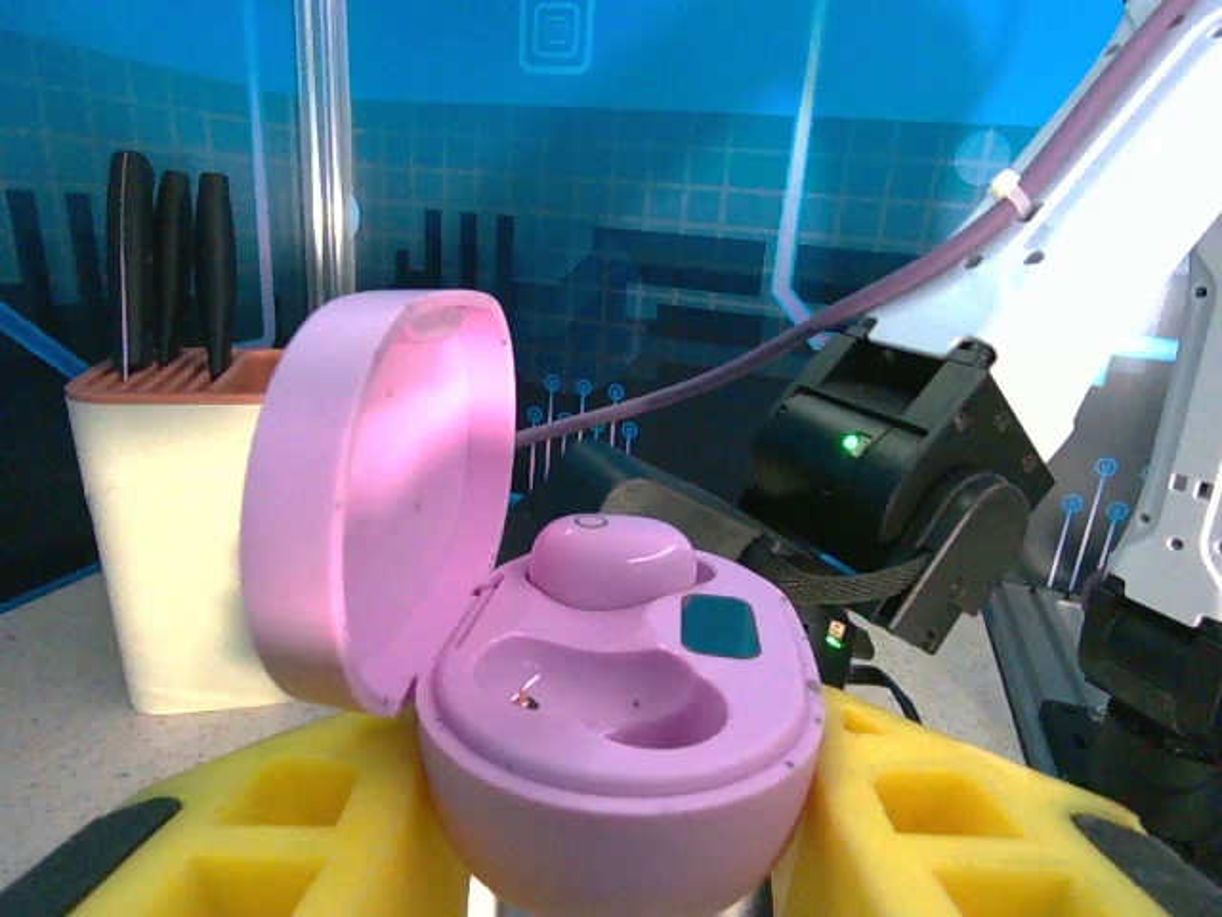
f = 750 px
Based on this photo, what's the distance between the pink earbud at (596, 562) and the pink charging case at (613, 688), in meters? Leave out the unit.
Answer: 0.014
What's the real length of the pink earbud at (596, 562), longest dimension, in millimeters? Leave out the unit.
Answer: 19
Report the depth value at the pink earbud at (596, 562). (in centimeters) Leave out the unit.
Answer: 8.2
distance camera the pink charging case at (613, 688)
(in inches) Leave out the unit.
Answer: 2.9
